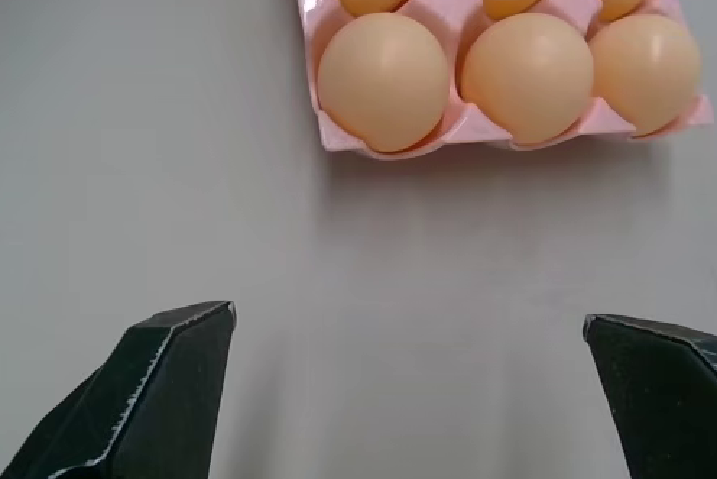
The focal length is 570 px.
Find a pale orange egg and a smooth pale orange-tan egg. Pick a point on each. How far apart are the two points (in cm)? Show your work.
Pale orange egg: at (383, 73), depth ~ 15.6 cm
Smooth pale orange-tan egg: at (528, 70), depth ~ 16.6 cm
Gap in the image plane ~ 4.3 cm
Depth gap = 16.6 - 15.6 = 1.0 cm
Straight-line distance = sqrt(gap in the image plane**2 + depth gap**2) = sqrt(4.3**2 + 1.0**2) = 4.4 cm
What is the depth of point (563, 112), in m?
0.169
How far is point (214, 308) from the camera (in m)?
0.092
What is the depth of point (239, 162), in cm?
17.8
